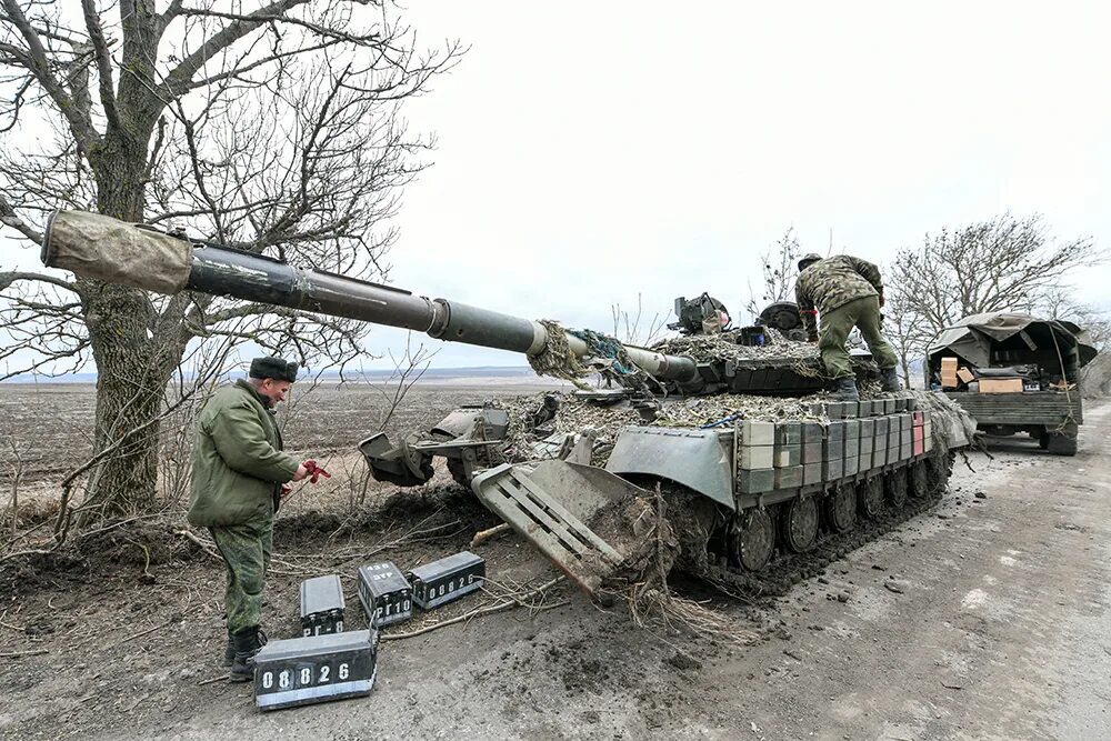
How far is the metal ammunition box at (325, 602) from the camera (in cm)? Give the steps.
Endpoints: (322, 576), (322, 635)
Real size ~ 35.5 cm
Apparent size = 635 - 576 = 59 px
Focal length ~ 640 px
Depth = focal length * real size / apparent size = 640 * 35.5 / 59 = 385.1 cm
